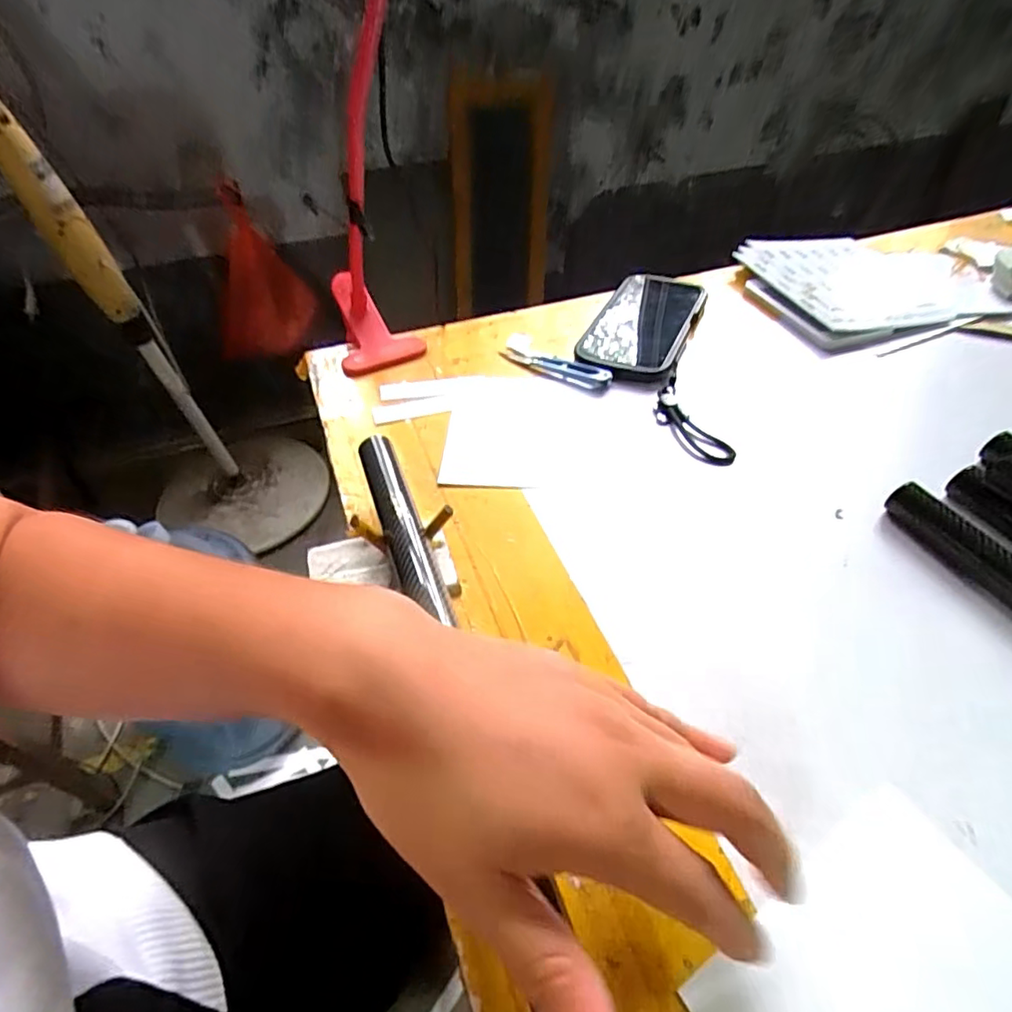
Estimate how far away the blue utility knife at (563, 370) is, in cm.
47.9
